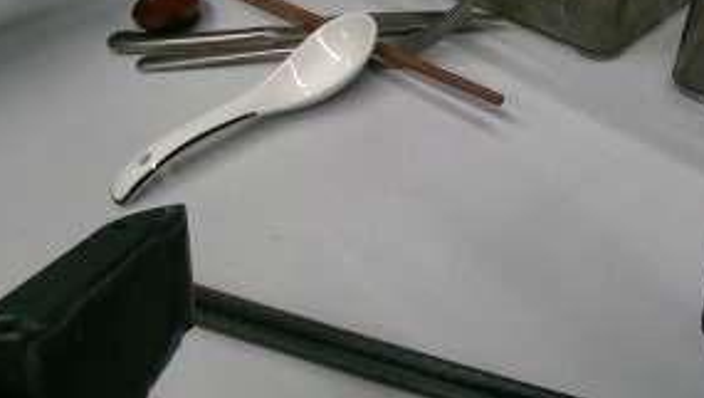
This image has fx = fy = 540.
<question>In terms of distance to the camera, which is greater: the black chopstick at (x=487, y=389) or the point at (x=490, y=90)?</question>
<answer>point at (x=490, y=90)</answer>
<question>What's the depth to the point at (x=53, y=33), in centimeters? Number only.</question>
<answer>36.6</answer>
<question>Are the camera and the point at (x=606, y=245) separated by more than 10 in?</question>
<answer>no</answer>
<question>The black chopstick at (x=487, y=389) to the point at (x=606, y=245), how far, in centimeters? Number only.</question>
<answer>6.0</answer>
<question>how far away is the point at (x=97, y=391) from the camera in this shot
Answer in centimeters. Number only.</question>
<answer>6.9</answer>
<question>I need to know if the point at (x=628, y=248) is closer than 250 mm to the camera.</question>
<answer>yes</answer>
